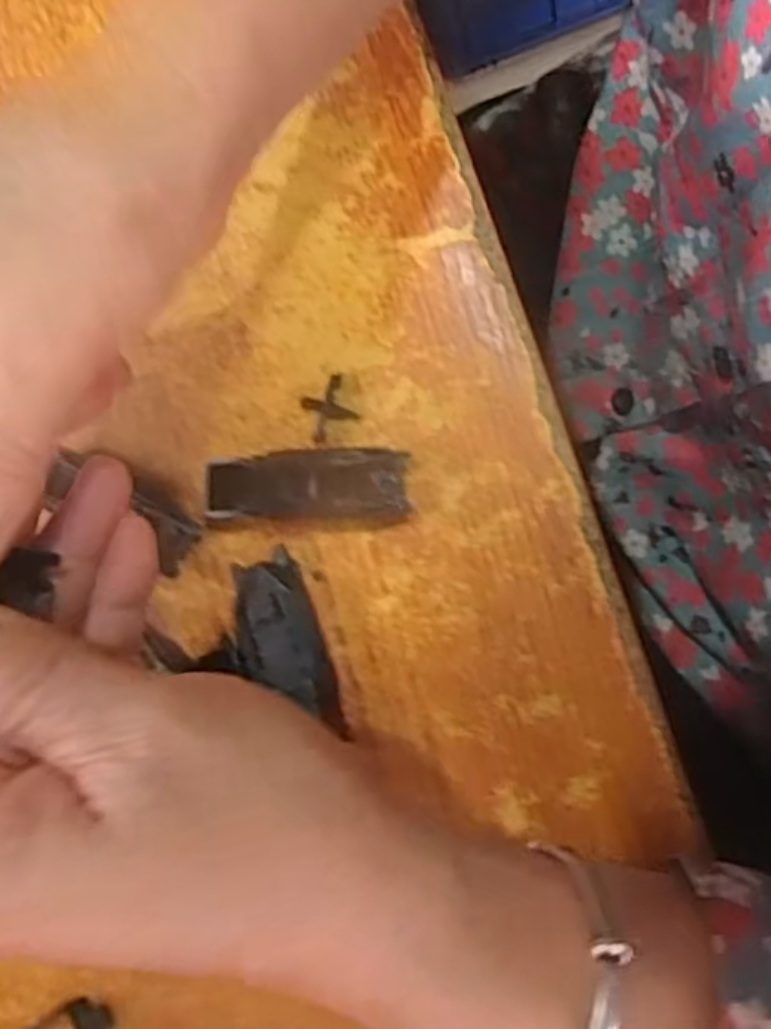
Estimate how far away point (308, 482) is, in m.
0.275
